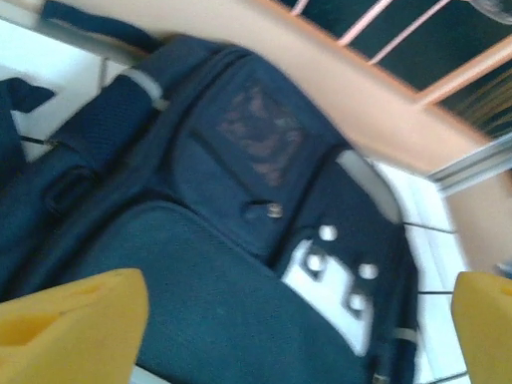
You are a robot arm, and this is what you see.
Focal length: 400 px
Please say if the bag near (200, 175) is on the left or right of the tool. left
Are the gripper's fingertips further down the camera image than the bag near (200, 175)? yes
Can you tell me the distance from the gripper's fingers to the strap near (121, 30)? 34.1 cm
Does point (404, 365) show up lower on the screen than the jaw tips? yes
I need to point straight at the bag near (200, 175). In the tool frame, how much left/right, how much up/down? left: 7.0 cm; down: 7.4 cm
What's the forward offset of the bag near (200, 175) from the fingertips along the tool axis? 18.0 cm
